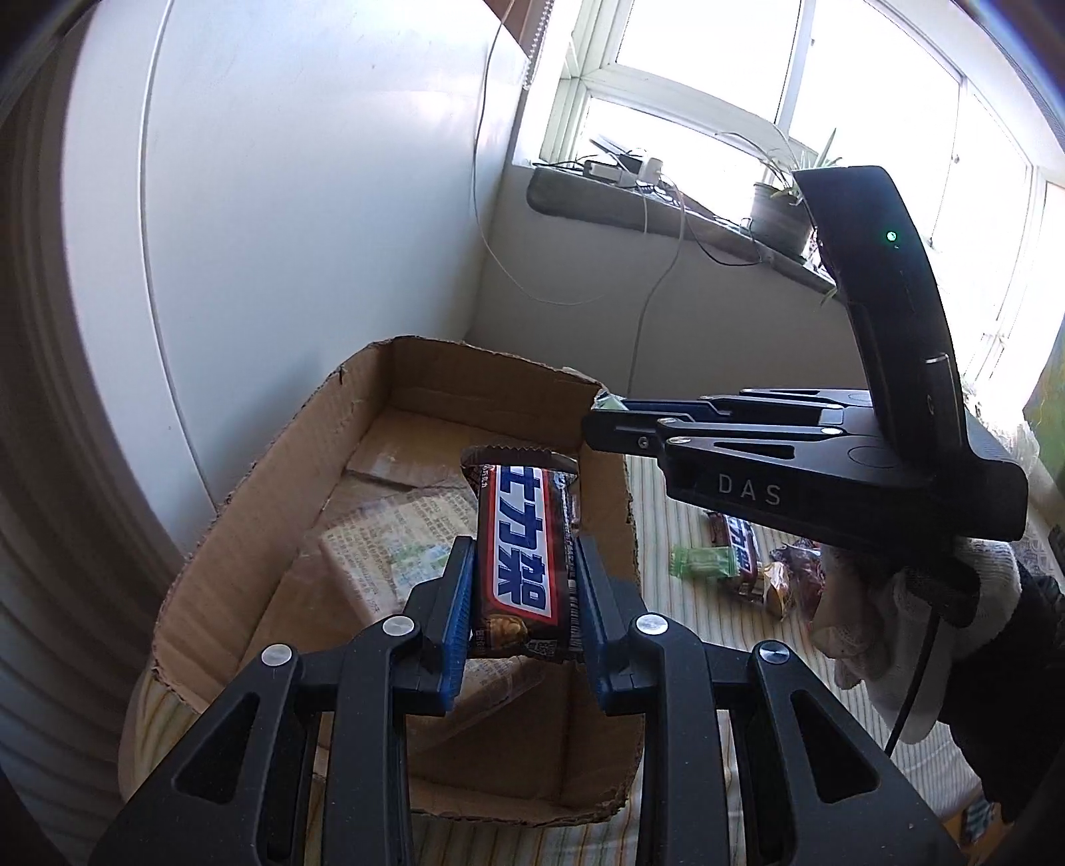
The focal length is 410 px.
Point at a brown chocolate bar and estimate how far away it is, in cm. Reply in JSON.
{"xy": [523, 611], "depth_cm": 9.7}
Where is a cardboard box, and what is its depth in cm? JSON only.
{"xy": [401, 410], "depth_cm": 29.9}
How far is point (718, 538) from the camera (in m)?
0.26
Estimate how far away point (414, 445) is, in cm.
27.3
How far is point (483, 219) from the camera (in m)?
0.56
